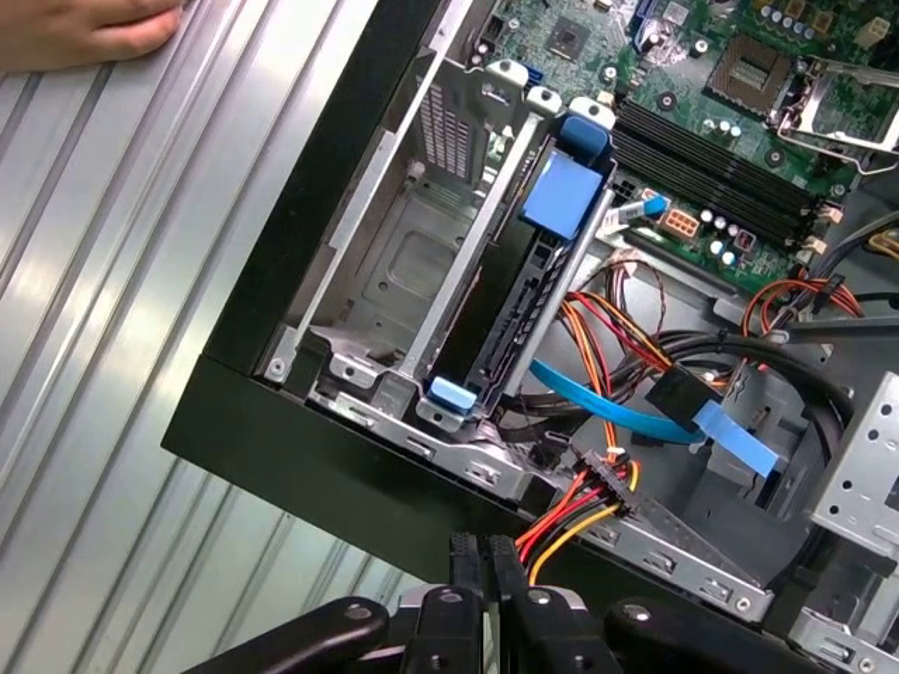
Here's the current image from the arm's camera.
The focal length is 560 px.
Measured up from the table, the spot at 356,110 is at 17.7 cm.
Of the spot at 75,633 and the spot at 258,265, the spot at 258,265 is higher.
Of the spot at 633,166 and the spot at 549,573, the spot at 549,573 is higher.
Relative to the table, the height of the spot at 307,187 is 17.8 cm.
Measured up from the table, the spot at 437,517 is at 17.6 cm.
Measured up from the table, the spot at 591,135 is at 16.6 cm.
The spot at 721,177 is 1.8 cm above the table.
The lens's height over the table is 36.8 cm.
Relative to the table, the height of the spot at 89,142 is 0.0 cm.
